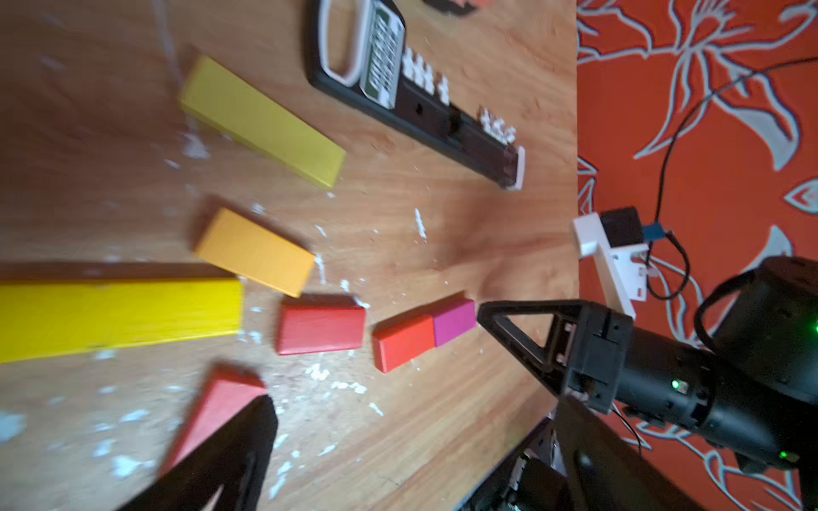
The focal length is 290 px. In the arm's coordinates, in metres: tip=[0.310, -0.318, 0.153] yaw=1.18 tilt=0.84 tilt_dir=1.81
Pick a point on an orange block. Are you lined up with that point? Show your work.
Orange block: at (257, 252)
Spot straight below the gripper: (290, 329)
Offset right in the image ≈ -0.019 m
Offset up in the image ≈ 0.046 m
Image right, in the arm's axes = (cos(yaw), sin(yaw)) = (cos(1.18), sin(1.18)) = (0.381, 0.925)
Image up, in the arm's axes = (-sin(yaw), cos(yaw)) = (-0.925, 0.381)
Move = offset right × image right + offset up × image up = -0.019 × (0.381, 0.925) + 0.046 × (-0.925, 0.381) = (-0.050, 0.000) m
Goal = tip + move = (0.310, -0.318) + (-0.050, 0.000) = (0.260, -0.318) m
Distance to move = √((-0.050)² + 0.000²) = 0.050 m
Lined up (within 0.02 m)? 0.050 ≥ 0.02, so no
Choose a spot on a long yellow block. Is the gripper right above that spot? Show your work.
Long yellow block: at (111, 316)
Spot straight below the gripper: (290, 329)
Offset right in the image ≈ -0.080 m
Offset up in the image ≈ 0.020 m
Image right, in the arm's axes = (cos(yaw), sin(yaw)) = (cos(1.18), sin(1.18)) = (0.381, 0.925)
Image up, in the arm's axes = (-sin(yaw), cos(yaw)) = (-0.925, 0.381)
Move = offset right × image right + offset up × image up = -0.080 × (0.381, 0.925) + 0.020 × (-0.925, 0.381) = (-0.049, -0.066) m
Goal = tip + move = (0.310, -0.318) + (-0.049, -0.066) = (0.261, -0.384) m
Distance to move = √((-0.049)² + (-0.066)²) = 0.082 m
Lined up (within 0.02 m)? 0.082 ≥ 0.02, so no
